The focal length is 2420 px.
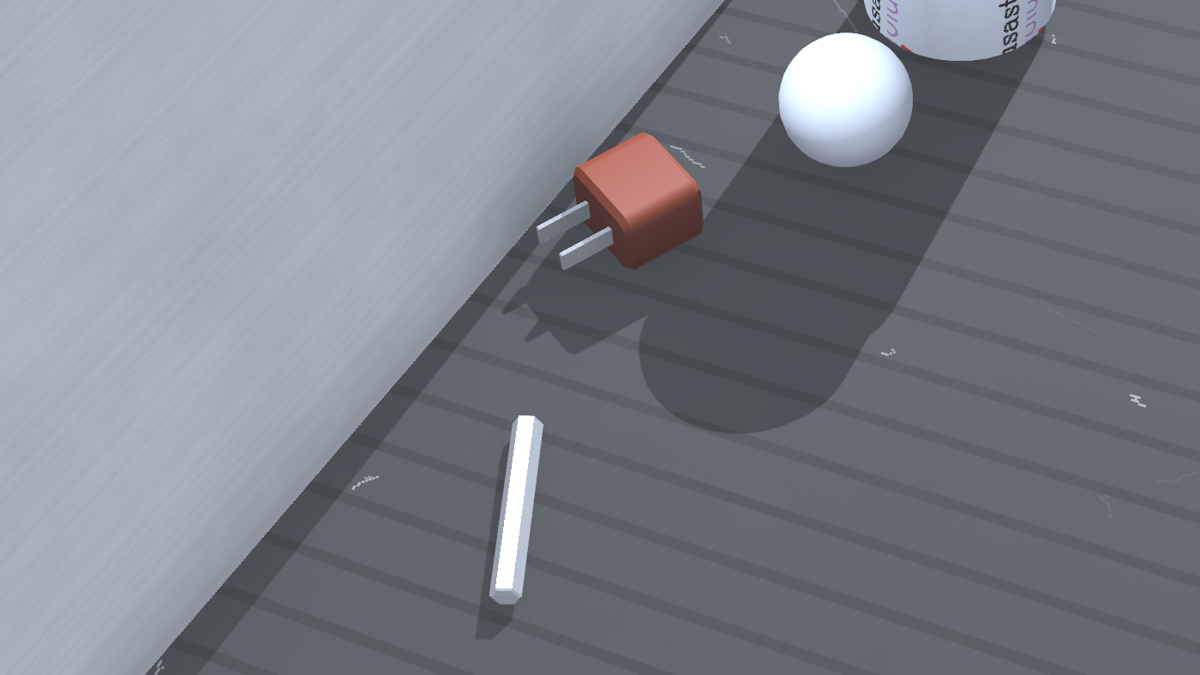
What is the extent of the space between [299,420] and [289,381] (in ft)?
0.054

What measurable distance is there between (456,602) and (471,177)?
122mm

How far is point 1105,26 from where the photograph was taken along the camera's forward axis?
2.489ft

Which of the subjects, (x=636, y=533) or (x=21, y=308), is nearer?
(x=21, y=308)

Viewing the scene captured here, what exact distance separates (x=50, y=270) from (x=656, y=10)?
262 mm

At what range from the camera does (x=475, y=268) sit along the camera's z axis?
0.708 metres

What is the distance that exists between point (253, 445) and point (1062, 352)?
0.743 ft

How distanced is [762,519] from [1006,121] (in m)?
0.163

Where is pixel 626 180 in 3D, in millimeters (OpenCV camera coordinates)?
(8, -46, 704)

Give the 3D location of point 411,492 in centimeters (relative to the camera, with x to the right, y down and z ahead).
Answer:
(-5.2, 4.3, 67.0)

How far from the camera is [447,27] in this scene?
641 mm

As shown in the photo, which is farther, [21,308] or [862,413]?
[862,413]

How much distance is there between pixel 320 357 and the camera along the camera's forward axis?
65.2cm

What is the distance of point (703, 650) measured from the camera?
63.0cm

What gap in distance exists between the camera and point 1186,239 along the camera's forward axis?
70.2 cm

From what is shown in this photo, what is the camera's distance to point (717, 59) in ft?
2.508

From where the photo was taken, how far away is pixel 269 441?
0.647 metres

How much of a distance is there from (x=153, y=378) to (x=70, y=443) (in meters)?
0.029

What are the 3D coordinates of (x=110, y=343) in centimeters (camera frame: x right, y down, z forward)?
(-11.5, 0.2, 56.8)

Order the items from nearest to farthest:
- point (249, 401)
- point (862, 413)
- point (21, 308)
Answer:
1. point (21, 308)
2. point (249, 401)
3. point (862, 413)

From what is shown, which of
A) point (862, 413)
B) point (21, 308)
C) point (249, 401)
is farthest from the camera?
point (862, 413)

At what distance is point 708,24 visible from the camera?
0.775 metres
